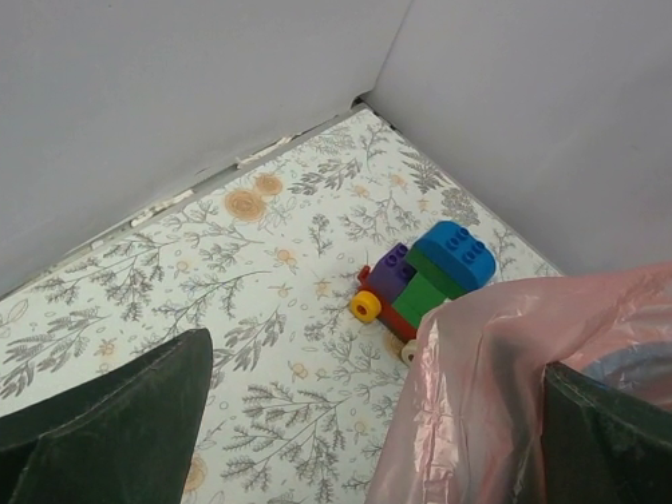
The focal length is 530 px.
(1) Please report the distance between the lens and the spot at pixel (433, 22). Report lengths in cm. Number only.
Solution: 62
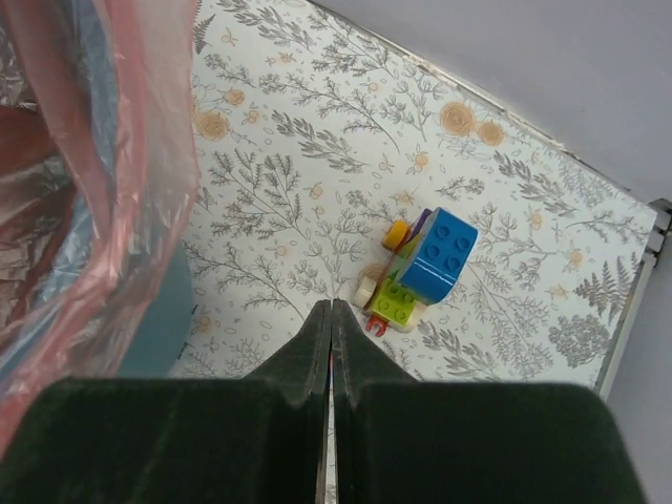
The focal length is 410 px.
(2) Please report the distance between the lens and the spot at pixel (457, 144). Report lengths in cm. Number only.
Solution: 44
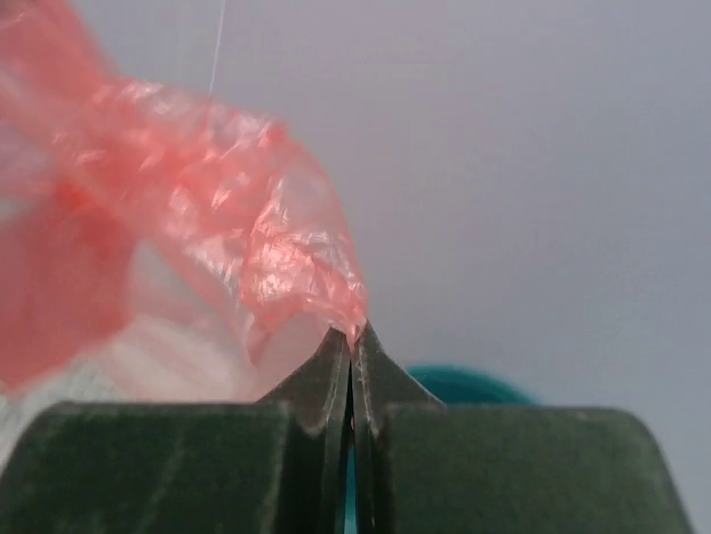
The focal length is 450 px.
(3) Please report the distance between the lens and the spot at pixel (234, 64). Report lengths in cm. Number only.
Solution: 39
